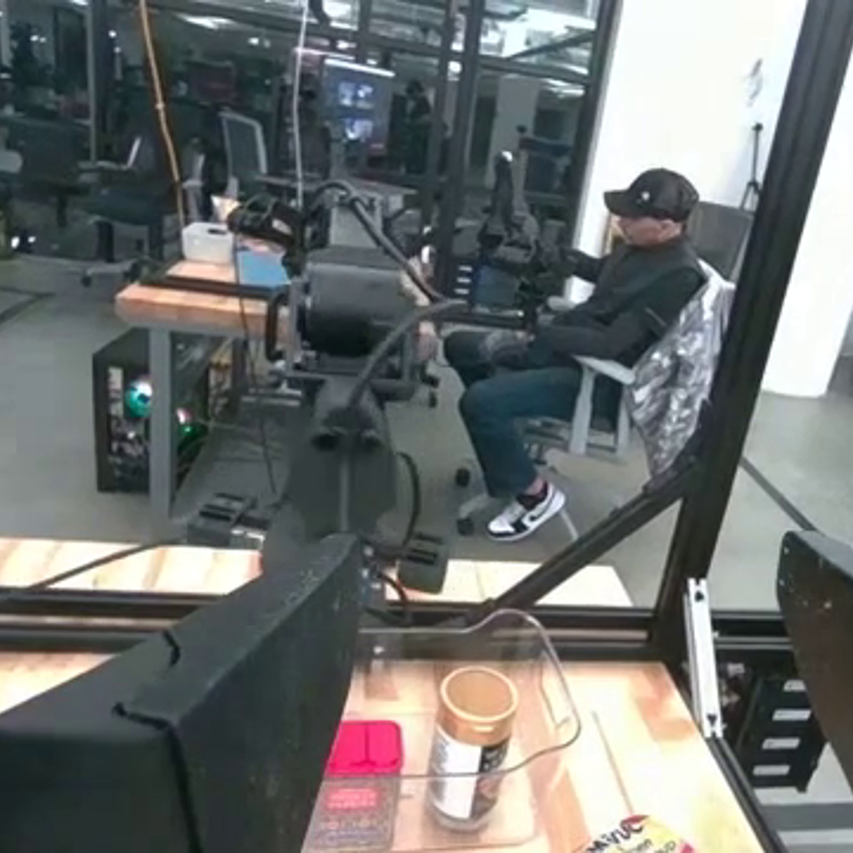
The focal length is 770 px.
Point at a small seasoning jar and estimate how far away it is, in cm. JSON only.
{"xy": [479, 697], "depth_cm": 58.2}
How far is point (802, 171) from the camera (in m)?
0.645
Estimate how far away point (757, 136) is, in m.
3.826
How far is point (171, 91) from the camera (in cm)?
384.6
